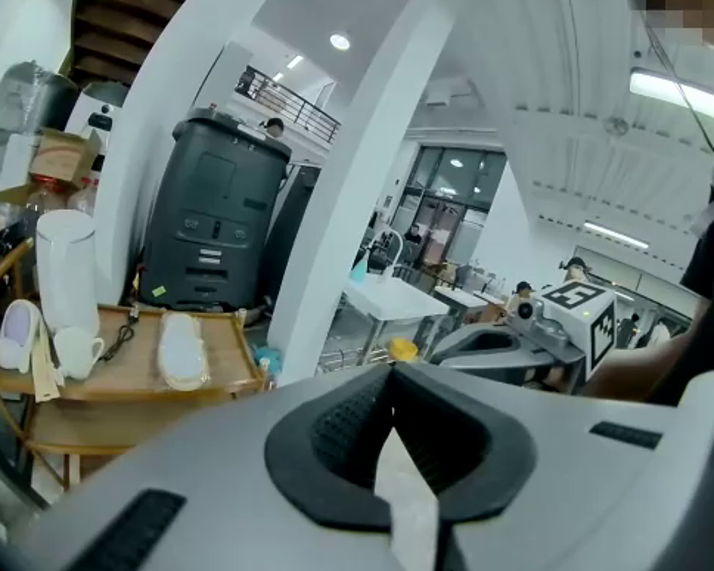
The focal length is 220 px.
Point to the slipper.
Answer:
(183, 350)

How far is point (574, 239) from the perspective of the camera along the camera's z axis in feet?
11.425

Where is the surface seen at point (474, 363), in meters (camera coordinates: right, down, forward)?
(0.089, 0.064, 0.156)

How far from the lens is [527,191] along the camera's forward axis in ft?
9.858

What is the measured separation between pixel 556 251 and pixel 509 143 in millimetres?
3297

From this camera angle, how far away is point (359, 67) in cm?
387.8

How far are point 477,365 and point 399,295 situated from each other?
43.50 inches

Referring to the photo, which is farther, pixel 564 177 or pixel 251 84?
pixel 251 84

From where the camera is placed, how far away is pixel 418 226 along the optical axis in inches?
248.39

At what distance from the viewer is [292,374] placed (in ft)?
3.772

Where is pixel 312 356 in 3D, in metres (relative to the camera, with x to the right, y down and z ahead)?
(-0.242, 0.377, 1.180)

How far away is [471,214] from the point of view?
5474mm

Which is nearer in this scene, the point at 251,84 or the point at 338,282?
the point at 338,282

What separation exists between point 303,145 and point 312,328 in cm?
592.2

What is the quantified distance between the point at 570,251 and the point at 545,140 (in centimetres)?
325.5

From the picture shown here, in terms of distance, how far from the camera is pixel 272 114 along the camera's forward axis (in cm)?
458.9

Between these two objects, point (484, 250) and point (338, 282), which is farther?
point (484, 250)

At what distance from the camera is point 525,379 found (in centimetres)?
15.2
